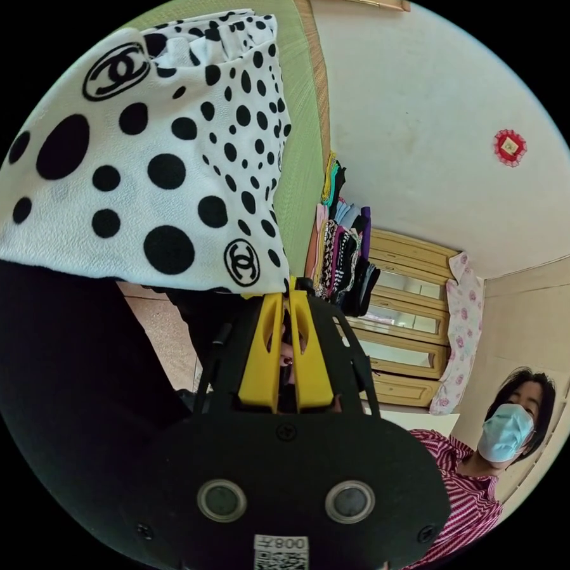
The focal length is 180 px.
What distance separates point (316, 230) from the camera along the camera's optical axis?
3.493 ft

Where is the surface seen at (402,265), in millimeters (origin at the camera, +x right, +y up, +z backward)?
(1517, 275, -1988)

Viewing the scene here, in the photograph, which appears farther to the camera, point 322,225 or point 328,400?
point 322,225

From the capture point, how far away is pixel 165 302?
0.864 meters

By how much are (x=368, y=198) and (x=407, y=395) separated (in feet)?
7.980

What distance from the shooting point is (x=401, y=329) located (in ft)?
6.296

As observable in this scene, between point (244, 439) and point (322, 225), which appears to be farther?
point (322, 225)

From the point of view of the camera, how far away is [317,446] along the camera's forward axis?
4.0 centimetres

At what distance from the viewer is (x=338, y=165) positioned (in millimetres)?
1228

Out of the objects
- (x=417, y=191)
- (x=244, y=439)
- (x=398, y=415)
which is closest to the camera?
(x=244, y=439)

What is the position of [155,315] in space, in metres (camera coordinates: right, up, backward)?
(-0.716, -0.156, -0.812)

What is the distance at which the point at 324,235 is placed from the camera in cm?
102.4

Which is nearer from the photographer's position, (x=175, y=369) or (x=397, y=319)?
(x=175, y=369)

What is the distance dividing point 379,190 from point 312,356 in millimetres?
1954

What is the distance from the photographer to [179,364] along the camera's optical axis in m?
0.982

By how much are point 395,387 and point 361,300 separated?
134.0cm

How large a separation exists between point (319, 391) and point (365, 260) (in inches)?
65.30

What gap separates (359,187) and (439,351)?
88.32 inches

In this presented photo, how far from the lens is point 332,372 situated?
0.225ft

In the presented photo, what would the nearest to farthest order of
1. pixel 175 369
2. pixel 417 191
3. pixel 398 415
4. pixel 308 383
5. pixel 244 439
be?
pixel 244 439
pixel 308 383
pixel 175 369
pixel 417 191
pixel 398 415

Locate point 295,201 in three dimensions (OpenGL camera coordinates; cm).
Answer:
(3.8, 30.6, -61.1)

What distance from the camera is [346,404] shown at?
2.18 inches

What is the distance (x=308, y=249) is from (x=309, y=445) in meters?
1.074
